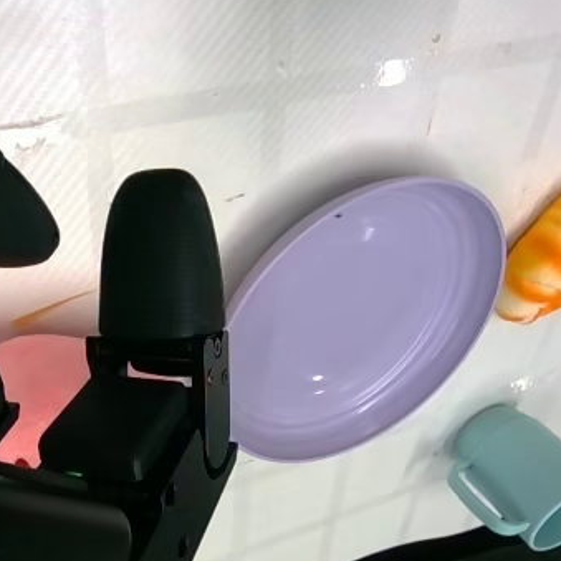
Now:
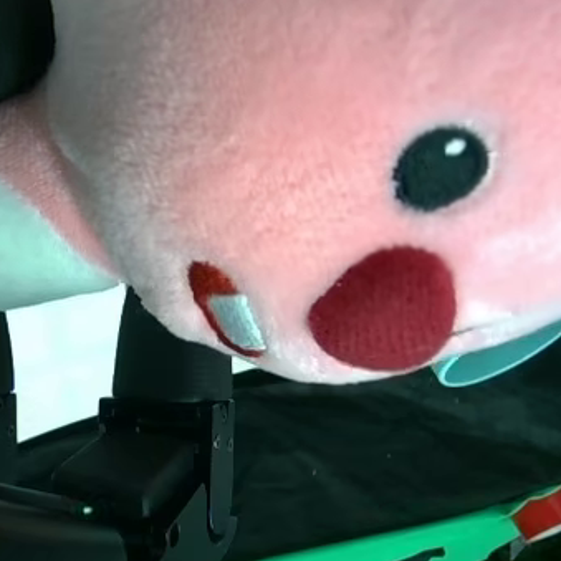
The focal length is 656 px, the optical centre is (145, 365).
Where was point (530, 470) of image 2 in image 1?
out of view
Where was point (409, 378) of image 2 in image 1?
out of view
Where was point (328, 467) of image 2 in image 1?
out of view
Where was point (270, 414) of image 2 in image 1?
out of view
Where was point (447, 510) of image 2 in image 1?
out of view
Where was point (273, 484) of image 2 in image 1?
out of view
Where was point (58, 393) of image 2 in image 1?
out of view
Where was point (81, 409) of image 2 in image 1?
out of view
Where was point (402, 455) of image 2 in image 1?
out of view
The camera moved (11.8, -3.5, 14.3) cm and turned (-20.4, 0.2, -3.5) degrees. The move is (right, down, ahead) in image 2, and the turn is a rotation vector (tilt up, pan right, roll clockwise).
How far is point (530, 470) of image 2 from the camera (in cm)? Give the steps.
Match in image 1: out of view, so can't triangulate
Depth ≈ 77.5 cm
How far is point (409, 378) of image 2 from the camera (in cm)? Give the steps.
Match in image 1: out of view, so can't triangulate
Depth ≈ 79.9 cm
